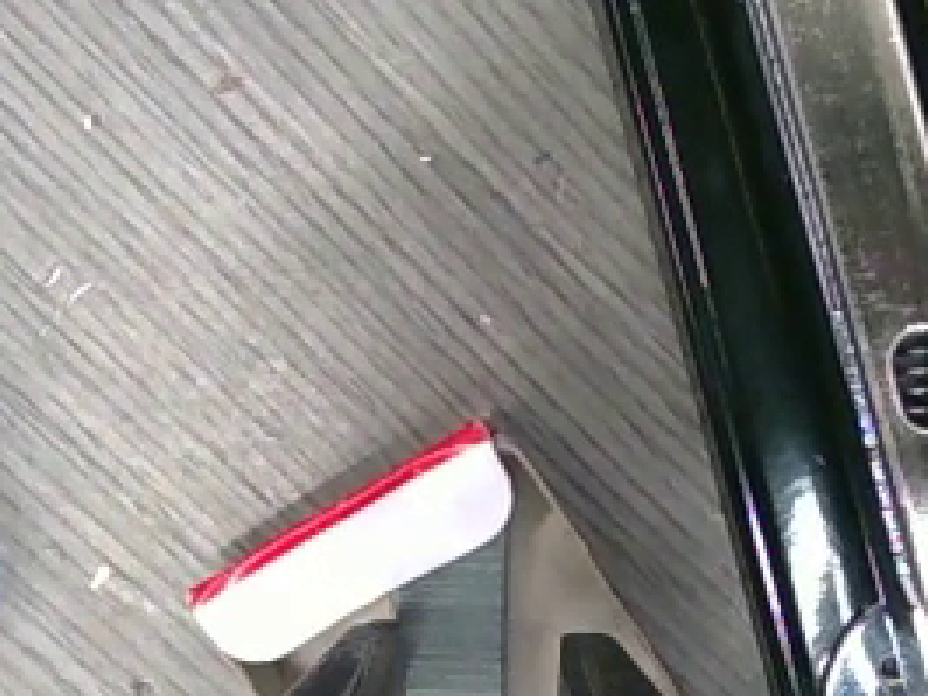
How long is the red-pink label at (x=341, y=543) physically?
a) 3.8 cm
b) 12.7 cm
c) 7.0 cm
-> a
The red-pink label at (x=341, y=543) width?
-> 1.1 cm.
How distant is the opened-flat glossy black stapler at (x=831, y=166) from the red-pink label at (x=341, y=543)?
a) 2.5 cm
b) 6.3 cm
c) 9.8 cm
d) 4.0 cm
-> b
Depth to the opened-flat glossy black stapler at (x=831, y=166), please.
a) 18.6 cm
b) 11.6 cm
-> b
